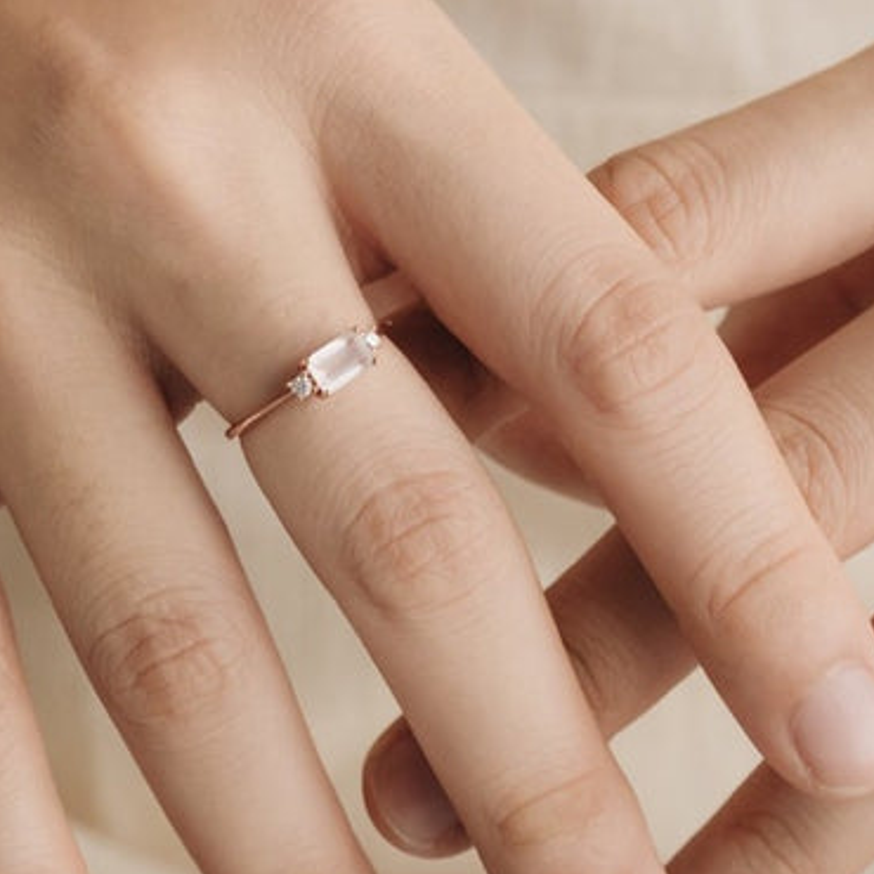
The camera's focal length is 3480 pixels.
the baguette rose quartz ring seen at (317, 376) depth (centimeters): 31.5
